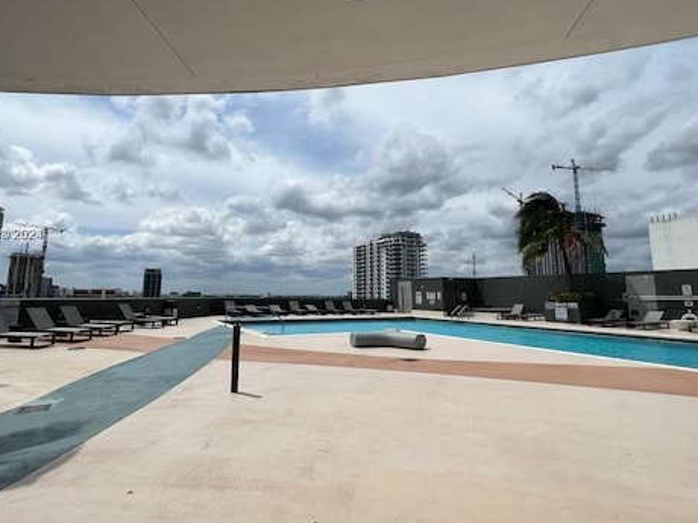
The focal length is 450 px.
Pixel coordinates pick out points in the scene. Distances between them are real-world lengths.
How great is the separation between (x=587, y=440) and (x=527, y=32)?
4.35 meters

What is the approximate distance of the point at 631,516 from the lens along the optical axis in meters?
3.40

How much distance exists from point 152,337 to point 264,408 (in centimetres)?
922

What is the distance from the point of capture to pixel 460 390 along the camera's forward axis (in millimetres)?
7303

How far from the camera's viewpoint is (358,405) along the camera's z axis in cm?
619

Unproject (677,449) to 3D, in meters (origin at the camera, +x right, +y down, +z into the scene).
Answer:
(3.31, 1.89, 4.82)

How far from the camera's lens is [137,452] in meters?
4.27

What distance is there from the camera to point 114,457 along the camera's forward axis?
13.6 feet

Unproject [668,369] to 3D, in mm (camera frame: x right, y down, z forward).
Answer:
(6602, 2204, 9762)

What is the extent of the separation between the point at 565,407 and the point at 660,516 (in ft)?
10.1

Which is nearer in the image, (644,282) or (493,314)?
(644,282)

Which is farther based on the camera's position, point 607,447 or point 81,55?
point 607,447

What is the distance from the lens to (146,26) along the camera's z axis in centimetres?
236

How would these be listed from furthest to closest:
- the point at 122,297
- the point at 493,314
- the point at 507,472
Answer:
the point at 493,314 > the point at 122,297 > the point at 507,472

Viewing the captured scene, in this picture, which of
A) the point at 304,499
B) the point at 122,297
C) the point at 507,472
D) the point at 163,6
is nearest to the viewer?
the point at 163,6

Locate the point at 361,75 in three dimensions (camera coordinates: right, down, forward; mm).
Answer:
(82, -1261, 2958)

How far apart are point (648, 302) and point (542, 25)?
22.3m

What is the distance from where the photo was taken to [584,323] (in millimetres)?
20876

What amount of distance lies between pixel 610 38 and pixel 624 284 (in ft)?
73.6

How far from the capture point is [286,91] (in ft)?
10.5

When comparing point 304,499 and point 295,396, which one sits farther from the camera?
point 295,396

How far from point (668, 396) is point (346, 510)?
623cm

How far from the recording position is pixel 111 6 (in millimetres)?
2199
